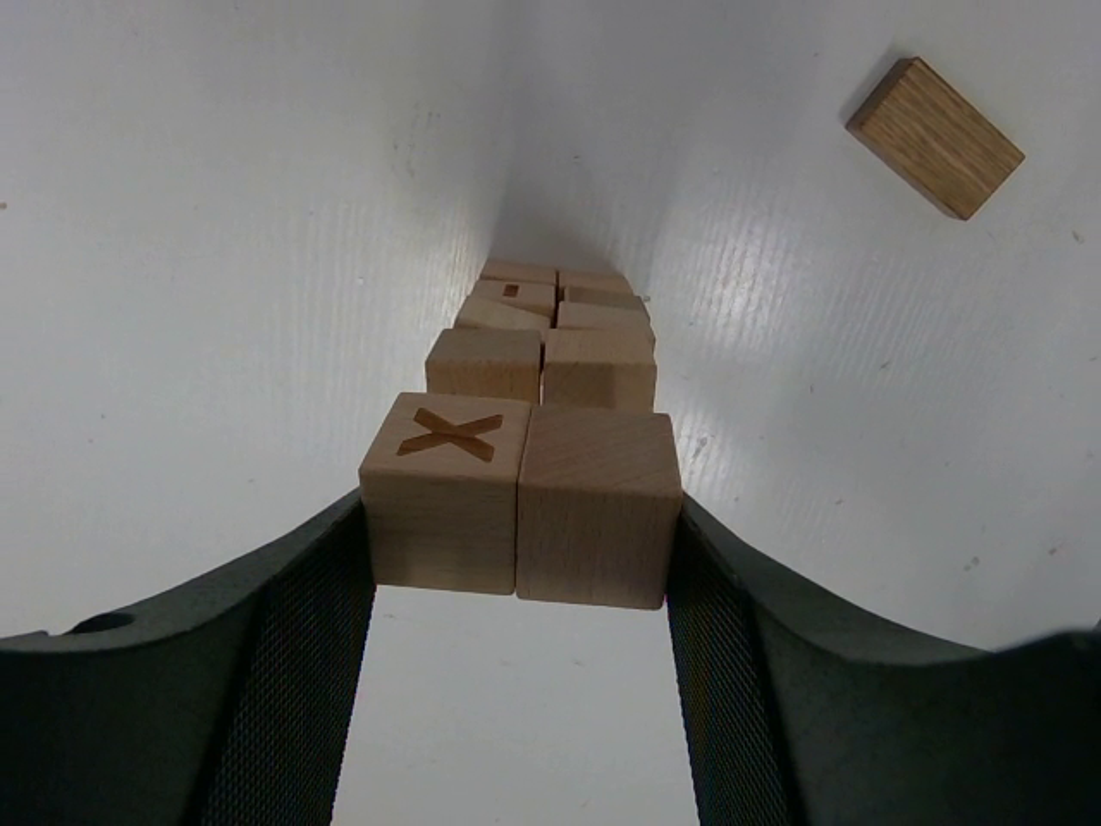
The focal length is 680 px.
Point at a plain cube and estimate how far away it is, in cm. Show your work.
Location: (472, 362)
Endpoints: (425, 363), (539, 367)
Apparent size = √((539 − 425)² + (367 − 363)²) = 114 px
Physical size ≈ 3.0 cm
Depth = focal length × physical size / apparent size = 680 × 3.0 / 114 = 17.9 cm
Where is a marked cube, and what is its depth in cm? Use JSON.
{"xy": [441, 465], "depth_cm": 12.7}
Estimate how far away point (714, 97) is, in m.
0.26
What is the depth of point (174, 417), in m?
0.32
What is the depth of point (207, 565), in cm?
35.0
